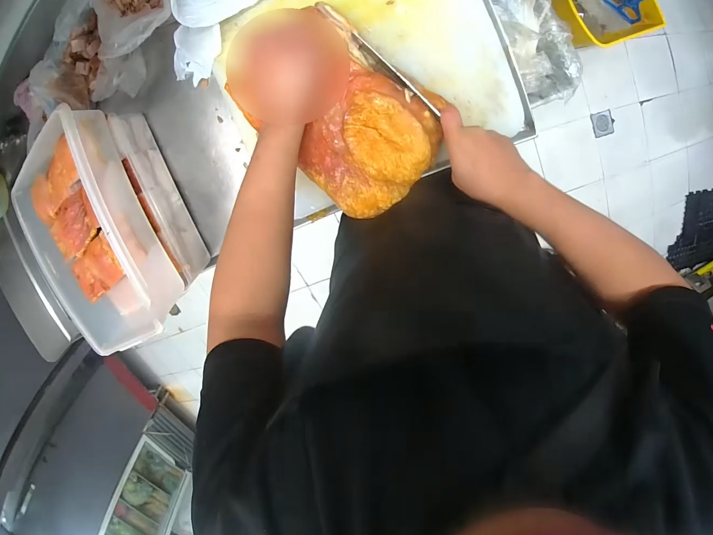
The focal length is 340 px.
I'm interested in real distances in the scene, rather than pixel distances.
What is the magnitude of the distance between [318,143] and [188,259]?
1.008 feet

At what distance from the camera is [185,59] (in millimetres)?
396

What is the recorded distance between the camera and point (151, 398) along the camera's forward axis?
7.151 feet

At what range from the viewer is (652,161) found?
3.467ft

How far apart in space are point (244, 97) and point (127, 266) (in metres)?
0.258

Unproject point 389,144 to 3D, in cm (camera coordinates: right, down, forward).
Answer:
(3.5, -13.9, 35.9)

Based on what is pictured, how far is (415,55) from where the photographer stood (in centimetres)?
36.9

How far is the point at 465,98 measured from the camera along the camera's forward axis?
38.4cm

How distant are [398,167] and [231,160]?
0.959ft

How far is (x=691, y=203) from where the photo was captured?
43.71 inches

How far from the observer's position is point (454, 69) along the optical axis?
36.7 cm

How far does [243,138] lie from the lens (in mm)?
461

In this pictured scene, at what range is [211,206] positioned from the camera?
0.541 meters

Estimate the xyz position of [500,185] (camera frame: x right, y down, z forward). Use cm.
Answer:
(14.7, -8.4, 31.4)

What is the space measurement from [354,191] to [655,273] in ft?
1.152

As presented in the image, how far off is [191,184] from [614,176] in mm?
1614

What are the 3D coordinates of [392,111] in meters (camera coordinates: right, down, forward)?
(0.036, -0.174, 0.345)
